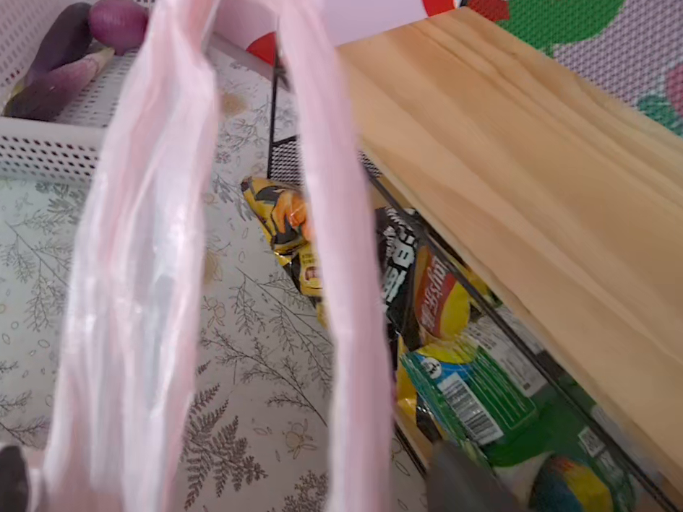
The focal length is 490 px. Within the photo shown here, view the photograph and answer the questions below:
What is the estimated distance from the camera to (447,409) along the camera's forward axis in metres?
0.302

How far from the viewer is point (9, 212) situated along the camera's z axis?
40.9 cm

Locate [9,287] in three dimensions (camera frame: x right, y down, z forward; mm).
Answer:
(-281, 27, 367)

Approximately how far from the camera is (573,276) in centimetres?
23.6

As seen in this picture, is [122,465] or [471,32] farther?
[471,32]

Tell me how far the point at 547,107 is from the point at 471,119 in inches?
1.80

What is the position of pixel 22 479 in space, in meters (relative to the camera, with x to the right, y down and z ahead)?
(-0.051, 0.034, 0.072)

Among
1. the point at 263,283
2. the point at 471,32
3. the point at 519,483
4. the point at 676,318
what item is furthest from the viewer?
the point at 263,283

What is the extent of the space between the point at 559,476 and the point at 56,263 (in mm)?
378

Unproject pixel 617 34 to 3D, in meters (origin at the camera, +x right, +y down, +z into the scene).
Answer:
(0.192, -0.153, 0.390)

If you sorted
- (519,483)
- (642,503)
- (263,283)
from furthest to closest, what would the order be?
1. (263,283)
2. (642,503)
3. (519,483)

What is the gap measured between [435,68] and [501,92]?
41 mm

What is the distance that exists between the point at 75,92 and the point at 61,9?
0.513 feet

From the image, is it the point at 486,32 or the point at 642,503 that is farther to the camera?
the point at 486,32

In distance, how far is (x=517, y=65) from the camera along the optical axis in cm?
32.9

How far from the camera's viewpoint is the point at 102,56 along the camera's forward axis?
52.6cm

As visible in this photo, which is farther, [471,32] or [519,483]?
[471,32]

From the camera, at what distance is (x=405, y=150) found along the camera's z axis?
27.1 cm

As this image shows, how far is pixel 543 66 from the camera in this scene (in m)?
0.331

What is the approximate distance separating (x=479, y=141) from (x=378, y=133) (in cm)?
5.3

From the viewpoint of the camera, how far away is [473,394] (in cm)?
30.4

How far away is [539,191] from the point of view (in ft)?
0.865

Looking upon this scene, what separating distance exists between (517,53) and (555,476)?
9.16 inches
